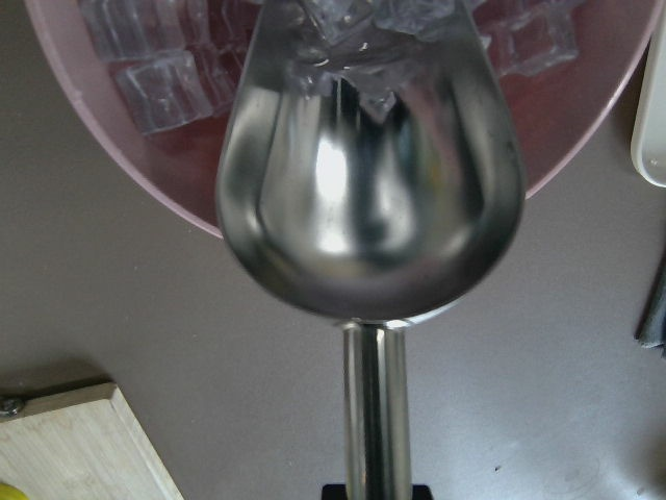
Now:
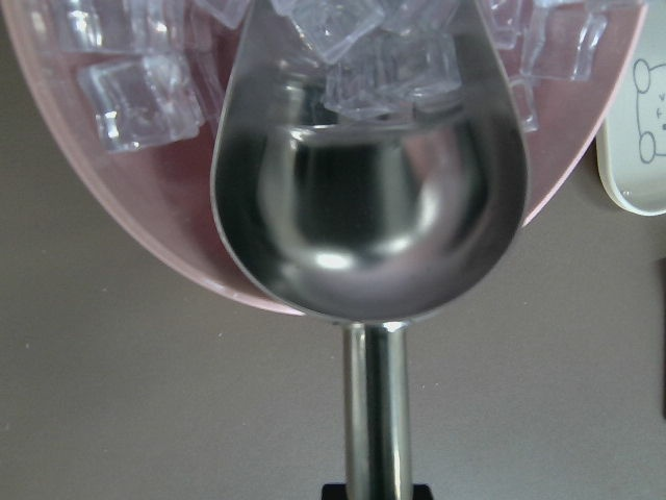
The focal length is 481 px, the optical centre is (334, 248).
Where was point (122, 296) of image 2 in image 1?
[203, 235]
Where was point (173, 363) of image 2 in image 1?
[242, 282]
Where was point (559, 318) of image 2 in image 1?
[561, 261]
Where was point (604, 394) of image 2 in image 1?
[586, 317]
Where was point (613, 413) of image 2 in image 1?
[590, 331]
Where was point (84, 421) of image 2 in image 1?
[180, 316]
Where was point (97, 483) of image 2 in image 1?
[190, 354]
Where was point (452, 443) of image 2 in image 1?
[451, 344]
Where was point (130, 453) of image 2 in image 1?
[212, 337]
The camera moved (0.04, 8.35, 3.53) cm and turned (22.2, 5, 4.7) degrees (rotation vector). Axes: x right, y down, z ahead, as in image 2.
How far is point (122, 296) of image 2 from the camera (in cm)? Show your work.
Match in image 1: (203, 235)
Lens distortion: small
Without the rotation = (203, 235) rotated by (-22.2, -5, -4.7) degrees = (152, 446)
Disparity in y = 446 − 296 = 150 px
Pixels from centre = 446 − 248 = 198 px
Depth = (focal length × move down − pixels from centre × move ahead) ÷ disparity = (481 × 8.35 − 198 × 3.53) ÷ 150 = (4016.35 − 698.94) ÷ 150 = 3317.41 ÷ 150 = 22.1 cm
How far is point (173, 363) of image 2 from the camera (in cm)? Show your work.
Match in image 1: (242, 282)
Lens distortion: small
Without the rotation = (242, 282) rotated by (-22.2, -5, -4.7) degrees = (196, 499)
Disparity in y = 499 − 363 = 136 px
Pixels from centre = 499 − 248 = 251 px
Depth = (focal length × move down − pixels from centre × move ahead) ÷ disparity = (481 × 8.35 − 251 × 3.53) ÷ 136 = (4016.35 − 886.03) ÷ 136 = 3130.32 ÷ 136 = 23.0 cm
